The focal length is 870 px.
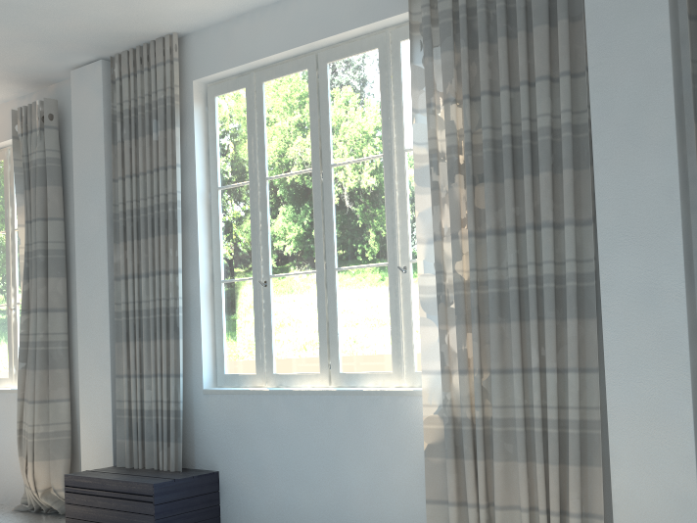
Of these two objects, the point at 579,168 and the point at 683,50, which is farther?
the point at 579,168

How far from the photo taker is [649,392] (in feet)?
11.8

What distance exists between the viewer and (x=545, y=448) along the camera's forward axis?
12.9ft

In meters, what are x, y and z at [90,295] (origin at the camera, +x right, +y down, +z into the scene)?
(-1.80, 0.24, 6.19)

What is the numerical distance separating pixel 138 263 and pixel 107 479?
1.43 meters

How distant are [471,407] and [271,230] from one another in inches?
72.7

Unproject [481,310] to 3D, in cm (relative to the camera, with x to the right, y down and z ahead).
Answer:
(65, 24, 421)

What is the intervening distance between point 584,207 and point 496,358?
0.82 meters

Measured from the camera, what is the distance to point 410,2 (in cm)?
458

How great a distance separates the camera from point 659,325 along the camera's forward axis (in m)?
3.57

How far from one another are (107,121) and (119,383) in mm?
1815

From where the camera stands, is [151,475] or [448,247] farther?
[151,475]

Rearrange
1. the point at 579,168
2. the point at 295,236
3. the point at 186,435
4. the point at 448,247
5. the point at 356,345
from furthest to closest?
the point at 186,435 > the point at 295,236 > the point at 356,345 > the point at 448,247 > the point at 579,168

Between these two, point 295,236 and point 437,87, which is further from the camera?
point 295,236

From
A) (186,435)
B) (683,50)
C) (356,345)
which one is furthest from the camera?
(186,435)

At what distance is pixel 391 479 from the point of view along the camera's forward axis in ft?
15.1

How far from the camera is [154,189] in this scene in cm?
581

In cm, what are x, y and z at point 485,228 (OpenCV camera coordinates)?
(67, -16, 424)

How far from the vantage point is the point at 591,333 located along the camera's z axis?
3.83 meters

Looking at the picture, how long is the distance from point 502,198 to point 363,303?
3.65 feet

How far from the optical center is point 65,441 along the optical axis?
6332mm

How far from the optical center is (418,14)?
457 centimetres

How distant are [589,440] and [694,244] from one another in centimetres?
97
